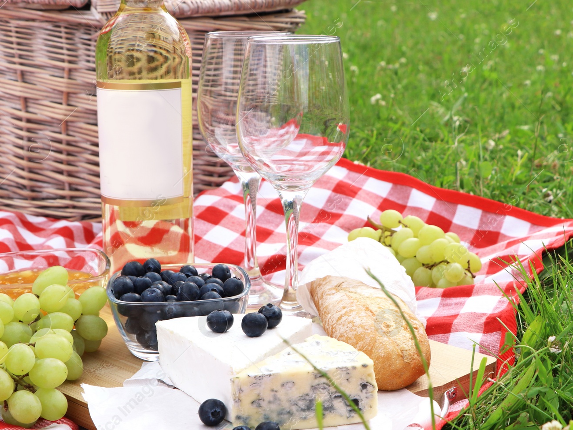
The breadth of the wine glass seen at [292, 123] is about 8 centimeters.
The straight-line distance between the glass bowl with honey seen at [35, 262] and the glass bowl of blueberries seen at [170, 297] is 17 centimeters.
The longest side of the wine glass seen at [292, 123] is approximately 19 centimeters.
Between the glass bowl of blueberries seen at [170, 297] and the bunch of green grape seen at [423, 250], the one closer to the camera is the glass bowl of blueberries.
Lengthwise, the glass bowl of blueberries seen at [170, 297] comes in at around 10 centimeters.
